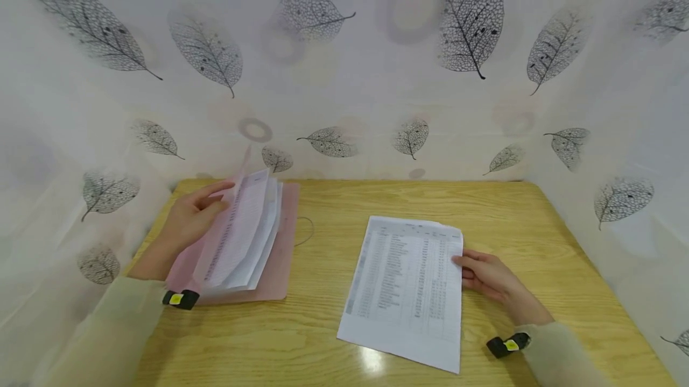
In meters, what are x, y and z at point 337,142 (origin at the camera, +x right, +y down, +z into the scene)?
(-0.018, -0.132, 0.591)

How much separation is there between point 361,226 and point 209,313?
0.359m

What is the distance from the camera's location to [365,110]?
20.40 inches

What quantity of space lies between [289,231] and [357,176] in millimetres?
253

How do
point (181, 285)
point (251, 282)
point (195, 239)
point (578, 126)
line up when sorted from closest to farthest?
1. point (195, 239)
2. point (251, 282)
3. point (181, 285)
4. point (578, 126)

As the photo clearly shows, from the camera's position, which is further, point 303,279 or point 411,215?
point 411,215

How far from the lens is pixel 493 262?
47.3cm

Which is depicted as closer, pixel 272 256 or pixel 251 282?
pixel 251 282

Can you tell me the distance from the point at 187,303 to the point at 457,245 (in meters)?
0.501

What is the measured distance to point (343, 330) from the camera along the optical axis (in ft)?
1.498

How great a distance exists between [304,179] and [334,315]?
0.384 metres

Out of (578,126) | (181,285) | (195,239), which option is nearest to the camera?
(195,239)

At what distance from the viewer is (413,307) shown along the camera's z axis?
482 mm

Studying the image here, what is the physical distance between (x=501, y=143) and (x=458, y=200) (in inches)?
7.00

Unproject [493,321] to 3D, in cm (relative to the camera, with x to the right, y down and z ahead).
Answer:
(26.9, 25.9, 46.2)

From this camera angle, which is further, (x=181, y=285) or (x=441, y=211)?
(x=441, y=211)

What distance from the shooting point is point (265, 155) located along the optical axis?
2.049ft

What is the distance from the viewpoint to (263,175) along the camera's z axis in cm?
59.1

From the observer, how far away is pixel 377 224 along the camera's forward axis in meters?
0.599

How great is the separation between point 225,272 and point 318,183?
1.134 ft

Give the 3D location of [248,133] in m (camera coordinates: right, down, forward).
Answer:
(-0.214, -0.148, 0.564)

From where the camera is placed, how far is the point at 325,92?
19.04 inches

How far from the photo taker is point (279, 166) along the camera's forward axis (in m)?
0.662
